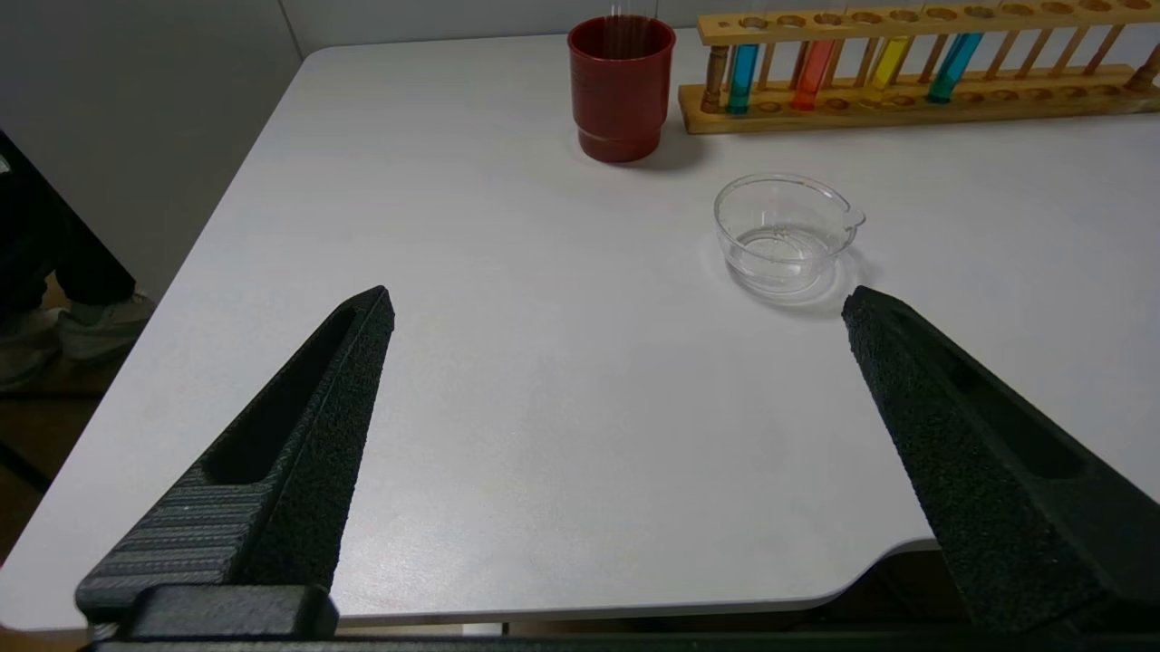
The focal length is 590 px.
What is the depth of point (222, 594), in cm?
6.2
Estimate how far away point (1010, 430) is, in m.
0.08
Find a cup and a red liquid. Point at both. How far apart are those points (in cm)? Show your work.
Cup: pixel (618, 43), depth ≈ 47.1 cm
Red liquid: pixel (816, 66), depth ≈ 48.5 cm
Gap across the image ≈ 16.7 cm
Depth gap = 48.5 - 47.1 = 1.4 cm
Total distance = sqrt(gap across the image^2 + depth gap^2) = sqrt(16.7^2 + 1.4^2) = 16.8 cm
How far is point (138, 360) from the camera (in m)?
0.37
